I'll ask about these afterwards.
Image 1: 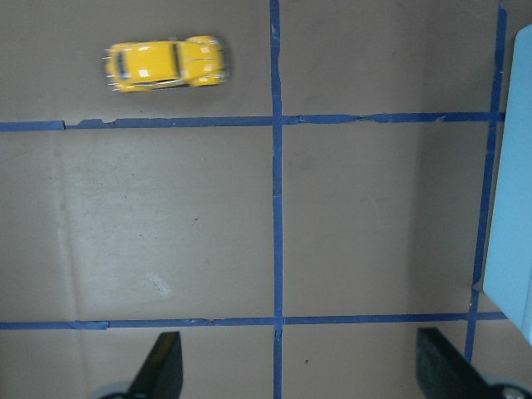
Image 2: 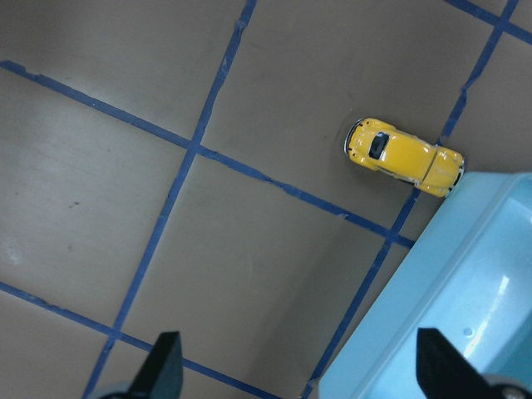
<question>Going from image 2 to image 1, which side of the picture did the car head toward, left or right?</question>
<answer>left</answer>
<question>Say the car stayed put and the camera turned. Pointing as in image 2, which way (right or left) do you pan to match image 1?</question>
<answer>right</answer>
